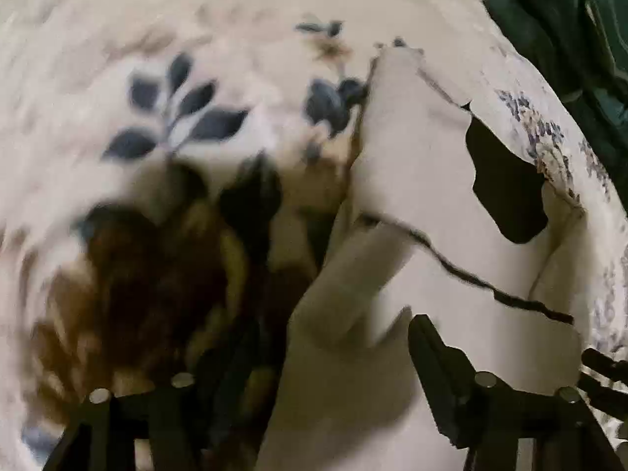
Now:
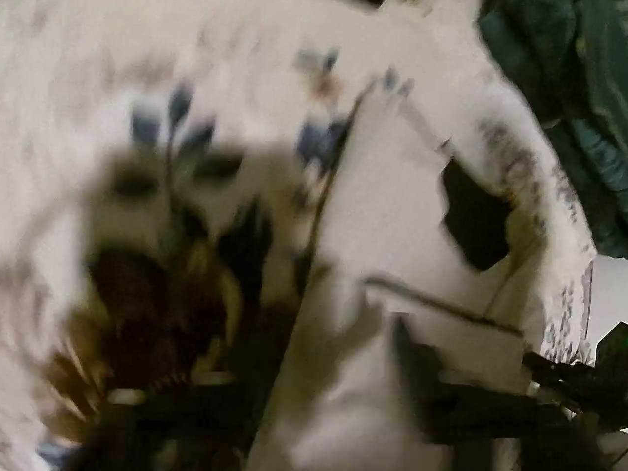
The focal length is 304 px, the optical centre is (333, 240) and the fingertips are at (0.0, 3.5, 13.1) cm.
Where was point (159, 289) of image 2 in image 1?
[153, 252]
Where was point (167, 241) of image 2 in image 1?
[163, 201]
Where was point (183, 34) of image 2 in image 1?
[182, 12]
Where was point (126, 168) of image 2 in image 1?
[124, 131]
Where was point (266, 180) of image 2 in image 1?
[271, 139]
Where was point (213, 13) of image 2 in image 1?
out of view
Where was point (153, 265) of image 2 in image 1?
[147, 227]
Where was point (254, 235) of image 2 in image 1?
[261, 194]
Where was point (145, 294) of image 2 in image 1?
[138, 259]
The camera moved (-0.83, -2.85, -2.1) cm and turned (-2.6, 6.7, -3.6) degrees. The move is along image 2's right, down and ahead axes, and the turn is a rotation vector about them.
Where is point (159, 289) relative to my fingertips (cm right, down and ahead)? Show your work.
Match in image 1: (153, 252)
Lens distortion: too large to triangulate
Estimated depth: about 12.8 cm
Right of the camera: about -8.4 cm
Down from the camera: about 2.3 cm
From the fingertips = (right, down, depth) - fingertips = (-8.4, 2.3, 12.8) - (0.0, 3.5, 13.1) = (-8.4, -1.2, -0.3) cm
If I closed now, would that point be between the fingertips? no
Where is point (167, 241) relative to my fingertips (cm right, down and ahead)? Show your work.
Match in image 1: (163, 201)
Lens distortion: too large to triangulate
Estimated depth: about 13.1 cm
Right of the camera: about -8.0 cm
Down from the camera: about 0.0 cm
From the fingertips = (right, down, depth) - fingertips = (-8.0, 0.0, 13.1) - (0.0, 3.5, 13.1) = (-8.0, -3.5, 0.0) cm
If I closed now, would that point be between the fingertips? no
